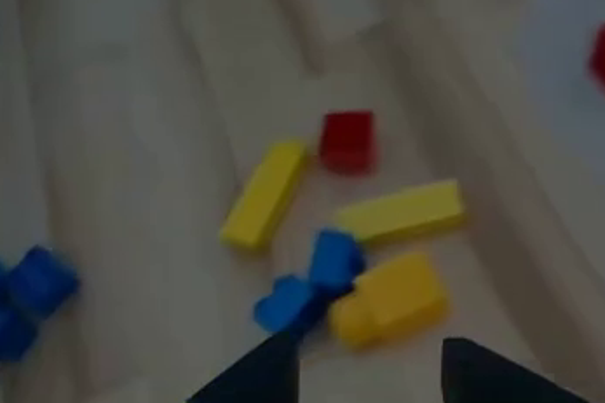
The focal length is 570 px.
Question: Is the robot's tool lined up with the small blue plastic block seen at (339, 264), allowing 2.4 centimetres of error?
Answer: no

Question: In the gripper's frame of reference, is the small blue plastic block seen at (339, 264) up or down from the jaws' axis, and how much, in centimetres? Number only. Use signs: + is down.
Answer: 5.4

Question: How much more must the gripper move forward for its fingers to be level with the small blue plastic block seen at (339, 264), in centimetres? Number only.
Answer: 18.6

